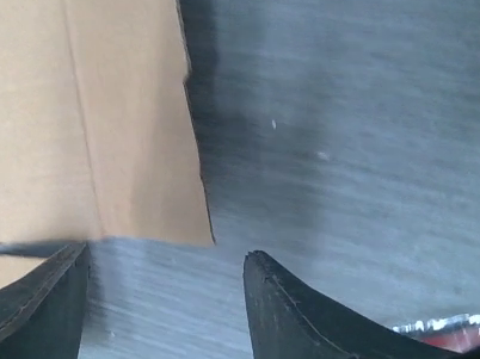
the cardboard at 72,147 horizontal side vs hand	left
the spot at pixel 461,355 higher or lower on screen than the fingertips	lower
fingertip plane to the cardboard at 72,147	2.6 inches
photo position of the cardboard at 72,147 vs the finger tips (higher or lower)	higher
